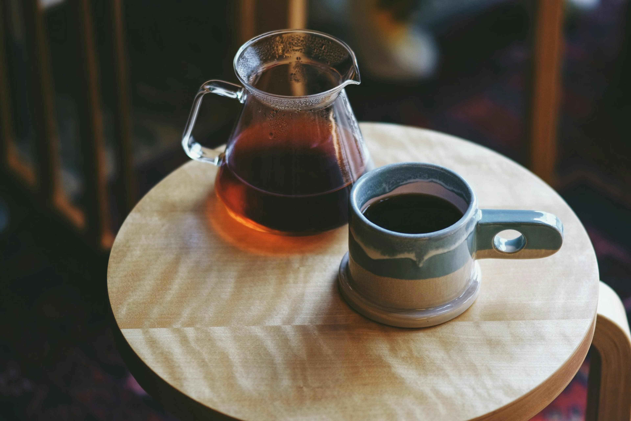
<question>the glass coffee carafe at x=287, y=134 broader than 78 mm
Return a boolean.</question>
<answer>true</answer>
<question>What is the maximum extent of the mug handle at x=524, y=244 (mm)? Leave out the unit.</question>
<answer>61</answer>
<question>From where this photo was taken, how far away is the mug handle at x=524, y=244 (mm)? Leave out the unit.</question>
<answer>725</answer>
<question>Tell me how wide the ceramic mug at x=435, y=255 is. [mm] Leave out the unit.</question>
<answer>157</answer>
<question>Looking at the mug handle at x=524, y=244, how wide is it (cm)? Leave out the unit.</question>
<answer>3.4</answer>
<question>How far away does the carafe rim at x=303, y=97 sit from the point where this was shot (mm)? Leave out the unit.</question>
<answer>731</answer>
